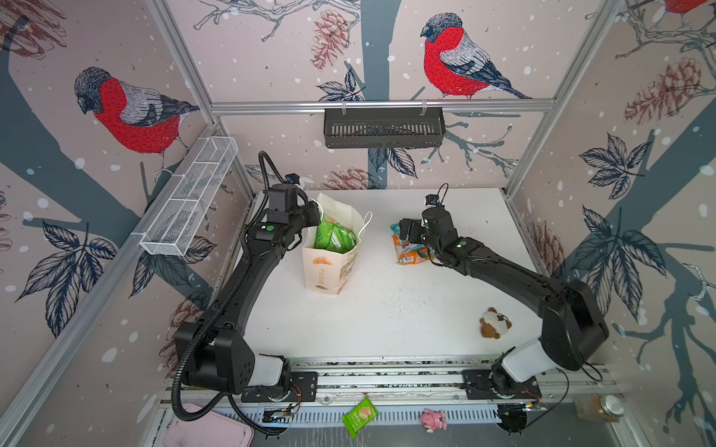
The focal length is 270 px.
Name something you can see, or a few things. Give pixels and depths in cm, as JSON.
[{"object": "black hanging metal shelf", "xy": [370, 129], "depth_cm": 106.7}, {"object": "white wire mesh basket", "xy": [217, 153], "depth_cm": 93.3}]
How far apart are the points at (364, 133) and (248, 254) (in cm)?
71.4
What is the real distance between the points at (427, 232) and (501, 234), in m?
0.55
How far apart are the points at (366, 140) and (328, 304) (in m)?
0.62
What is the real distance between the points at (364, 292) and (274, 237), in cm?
46.9
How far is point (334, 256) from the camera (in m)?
0.73
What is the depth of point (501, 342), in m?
0.81
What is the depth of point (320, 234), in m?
0.91
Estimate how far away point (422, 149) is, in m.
1.11
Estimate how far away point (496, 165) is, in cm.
117.1
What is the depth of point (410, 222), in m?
0.78
